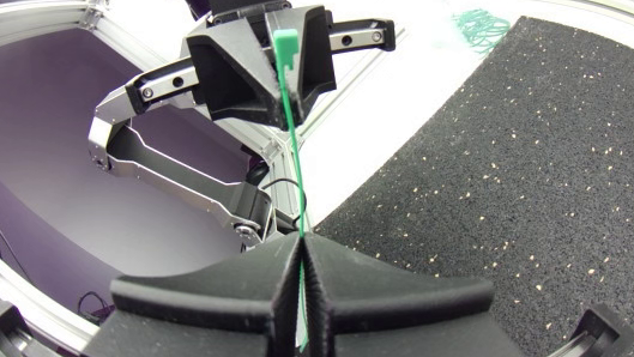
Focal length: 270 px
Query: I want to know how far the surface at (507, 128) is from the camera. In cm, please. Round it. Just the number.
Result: 29
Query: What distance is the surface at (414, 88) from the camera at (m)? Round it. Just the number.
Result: 0.52
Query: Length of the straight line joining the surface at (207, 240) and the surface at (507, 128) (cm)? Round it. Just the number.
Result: 179
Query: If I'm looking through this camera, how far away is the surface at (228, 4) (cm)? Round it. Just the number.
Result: 13
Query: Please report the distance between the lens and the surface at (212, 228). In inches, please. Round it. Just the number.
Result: 72
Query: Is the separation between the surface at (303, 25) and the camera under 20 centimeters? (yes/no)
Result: Yes
